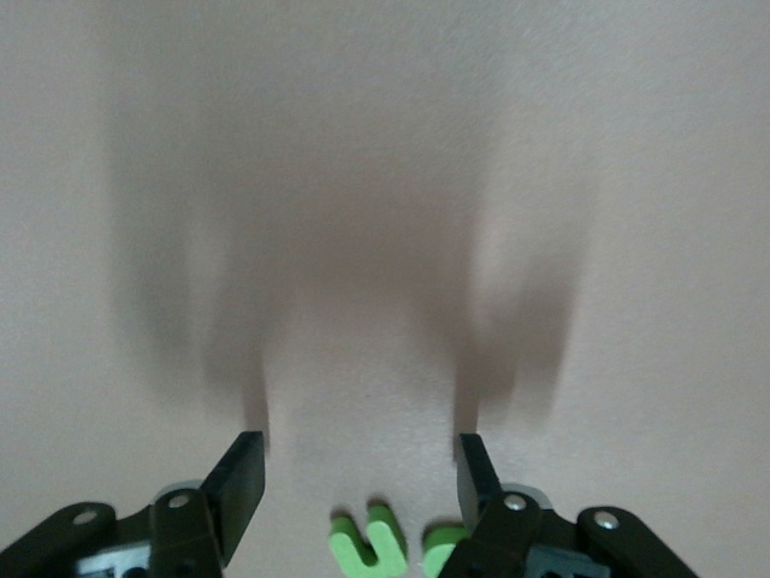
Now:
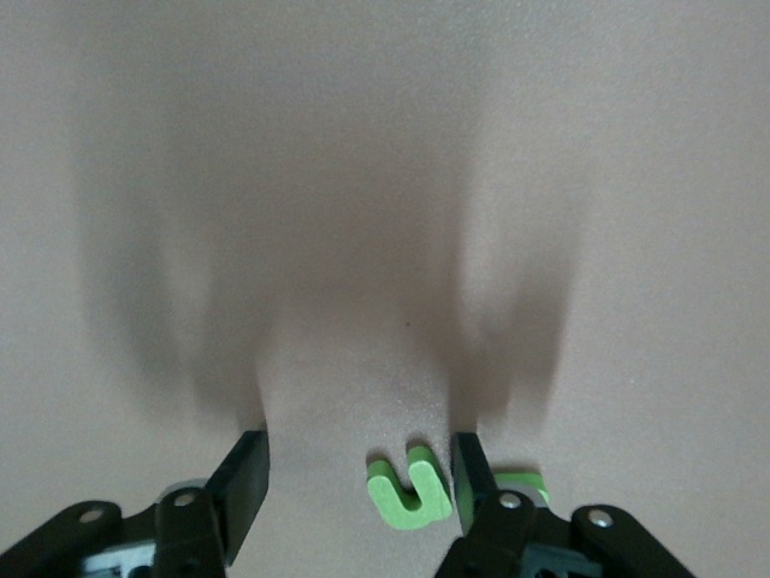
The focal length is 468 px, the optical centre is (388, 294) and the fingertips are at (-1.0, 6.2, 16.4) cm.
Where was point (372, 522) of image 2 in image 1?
[334, 573]
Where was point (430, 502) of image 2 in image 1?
[386, 560]
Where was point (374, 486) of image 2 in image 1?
[335, 542]
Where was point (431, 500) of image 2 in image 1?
[387, 558]
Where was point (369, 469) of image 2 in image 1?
[333, 524]
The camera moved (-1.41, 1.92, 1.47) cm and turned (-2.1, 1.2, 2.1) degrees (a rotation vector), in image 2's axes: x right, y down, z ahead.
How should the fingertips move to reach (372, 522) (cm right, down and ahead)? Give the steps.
In image 1: (334, 573)
Lens distortion: small
With the camera's turn undone = (334, 573) rotated by (2.1, -1.2, -2.1) degrees = (335, 553)
Shift in x = 335 - 372 = -37 px
Pixels from centre = 335 - 388 = -53 px
Depth = (focal length * move right - pixels from centre * move ahead) / shift = (468 * (-1.41) - (-53) * 1.47) / (-37) = (-659.88 - (-77.91)) / (-37) = -581.97 / (-37) = 15.7 cm
Right of the camera = (x - centre x) * depth / focal length = (372 - 388) * 15.7 / 468 = -0.5 cm
Down from the camera = (y - centre y) * depth / focal length = (522 - 294) * 15.7 / 468 = 7.6 cm
Offset = (right, down, depth) - fingertips = (-0.5, 7.6, 15.7) - (-1.0, 6.2, 16.4) = (0.5, 1.4, -0.7) cm
Is that point where the fingertips would close? maybe
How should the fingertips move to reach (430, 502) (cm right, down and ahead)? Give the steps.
In image 1: (386, 560)
Lens distortion: small
With the camera's turn undone = (386, 560) rotated by (2.1, -1.2, -2.1) degrees = (386, 538)
Shift in x = 386 - 430 = -44 px
Pixels from centre = 386 - 388 = -2 px
Depth = (focal length * move right - pixels from centre * move ahead) / shift = (468 * (-1.41) - (-2) * 1.47) / (-44) = (-659.88 - (-2.94)) / (-44) = -656.94 / (-44) = 14.9 cm
Right of the camera = (x - centre x) * depth / focal length = (430 - 388) * 14.9 / 468 = 1.3 cm
Down from the camera = (y - centre y) * depth / focal length = (502 - 294) * 14.9 / 468 = 6.6 cm
Offset = (right, down, depth) - fingertips = (1.3, 6.6, 14.9) - (-1.0, 6.2, 16.4) = (2.3, 0.4, -1.5) cm
Is that point where the fingertips would close? maybe
